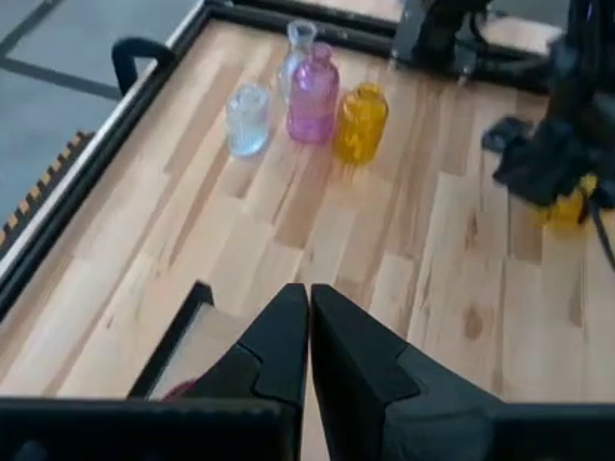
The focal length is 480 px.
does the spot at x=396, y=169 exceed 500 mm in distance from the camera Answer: yes
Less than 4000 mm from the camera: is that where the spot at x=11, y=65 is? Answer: yes
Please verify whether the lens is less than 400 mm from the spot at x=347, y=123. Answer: no
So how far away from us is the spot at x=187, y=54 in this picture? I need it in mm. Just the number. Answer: 735
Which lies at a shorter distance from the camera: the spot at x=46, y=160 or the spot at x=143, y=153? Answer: spot at x=143, y=153
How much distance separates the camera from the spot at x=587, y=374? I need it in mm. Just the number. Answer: 510
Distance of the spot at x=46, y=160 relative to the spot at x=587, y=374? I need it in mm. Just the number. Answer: 1760
